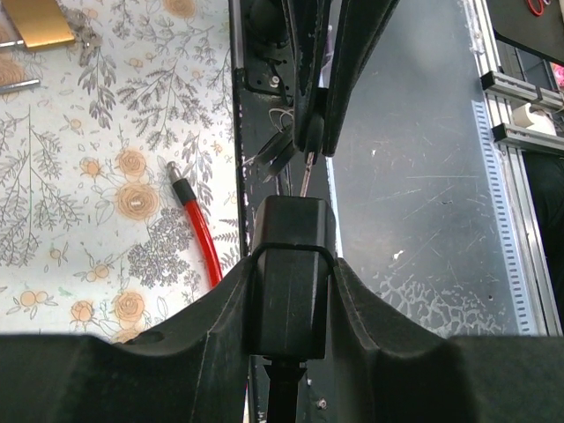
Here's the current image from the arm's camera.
Which is farther from the spot the photo was taken from, pixel (53, 52) or pixel (517, 326)?
Pixel (517, 326).

From where the camera is, is pixel (10, 96) the more distant one compared to pixel (230, 275)?
Yep.

Estimate depth: pixel (322, 389). Answer in centimetres.
Roughly 42.6 centimetres.

I need to know if pixel (142, 90) is closer than 30 centimetres to the camera.
Nope.

From the camera's point of view, is pixel (133, 226) more than 71 centimetres away?
Nope.

distance pixel (230, 275) and pixel (133, 226)
Answer in centimetres.
Roughly 29.9 centimetres.

